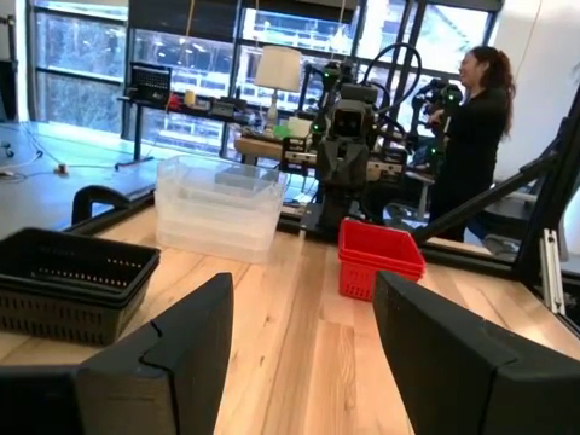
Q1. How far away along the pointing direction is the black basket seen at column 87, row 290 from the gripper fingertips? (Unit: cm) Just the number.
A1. 19.9

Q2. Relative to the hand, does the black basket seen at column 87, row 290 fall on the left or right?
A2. left

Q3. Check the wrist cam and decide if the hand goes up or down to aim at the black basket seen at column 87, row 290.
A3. down

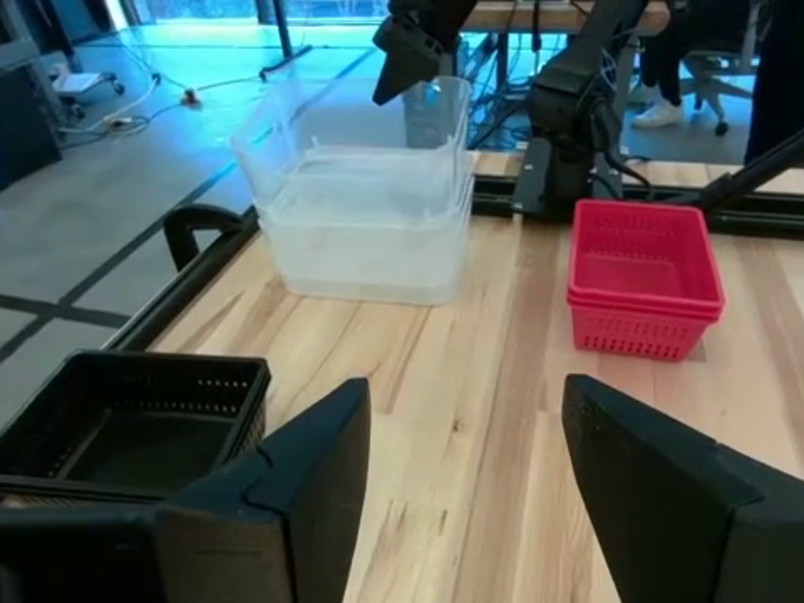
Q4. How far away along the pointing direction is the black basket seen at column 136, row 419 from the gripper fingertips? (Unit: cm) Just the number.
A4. 26.6

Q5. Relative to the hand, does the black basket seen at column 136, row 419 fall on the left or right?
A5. left

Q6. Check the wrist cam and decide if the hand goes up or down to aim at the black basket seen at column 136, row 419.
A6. down

